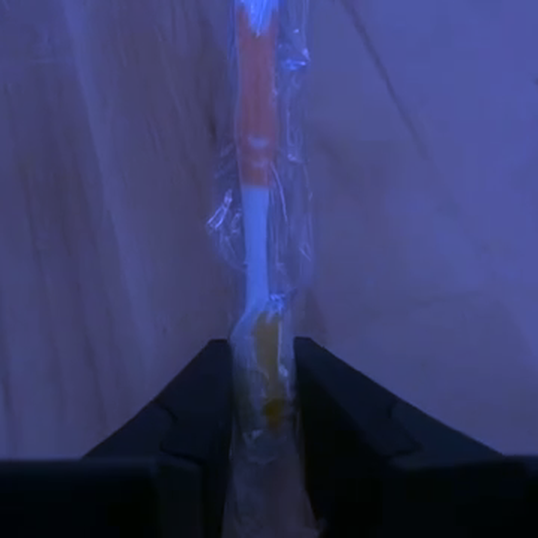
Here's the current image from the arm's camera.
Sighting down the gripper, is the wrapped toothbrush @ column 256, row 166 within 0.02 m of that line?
No

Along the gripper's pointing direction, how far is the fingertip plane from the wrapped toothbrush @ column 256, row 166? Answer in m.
0.032 m in the pointing direction.

